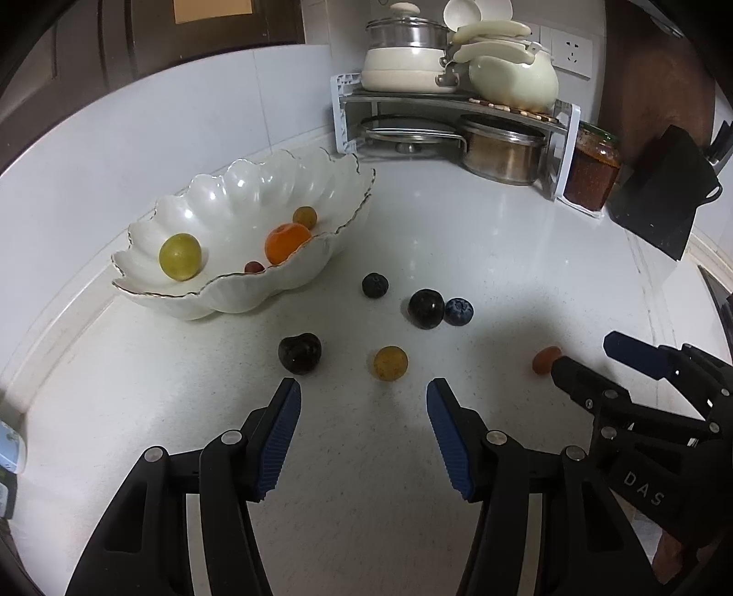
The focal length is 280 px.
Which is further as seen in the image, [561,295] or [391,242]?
[391,242]

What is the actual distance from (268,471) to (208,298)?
133 mm

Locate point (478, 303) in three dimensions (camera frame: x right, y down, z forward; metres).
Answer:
(0.097, -0.006, 0.225)

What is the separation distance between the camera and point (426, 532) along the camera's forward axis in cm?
11.7

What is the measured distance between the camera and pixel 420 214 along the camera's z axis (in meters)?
0.33

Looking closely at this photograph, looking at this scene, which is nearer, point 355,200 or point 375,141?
point 355,200

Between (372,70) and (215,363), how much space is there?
48.5cm

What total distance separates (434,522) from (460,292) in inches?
7.14

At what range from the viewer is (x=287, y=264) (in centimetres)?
17.6

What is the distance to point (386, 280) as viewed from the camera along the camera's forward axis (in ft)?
0.78

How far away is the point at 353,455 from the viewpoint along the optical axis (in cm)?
15.2

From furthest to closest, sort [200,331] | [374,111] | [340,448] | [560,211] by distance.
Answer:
[374,111] > [560,211] > [200,331] > [340,448]

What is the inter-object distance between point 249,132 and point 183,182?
137 mm

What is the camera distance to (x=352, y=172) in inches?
11.12

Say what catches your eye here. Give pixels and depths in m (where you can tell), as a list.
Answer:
- dark grape (426, 309): 0.200 m
- corner rack (454, 100): 0.331 m
- dark cherry (300, 354): 0.179 m
- black board (664, 192)
- green grape (180, 256): 0.234 m
- white scalloped bowl (238, 298): 0.180 m

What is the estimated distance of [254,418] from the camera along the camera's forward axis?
8.5 centimetres

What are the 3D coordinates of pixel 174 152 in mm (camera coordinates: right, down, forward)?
(-258, -216, 274)

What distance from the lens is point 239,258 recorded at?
27.6 centimetres
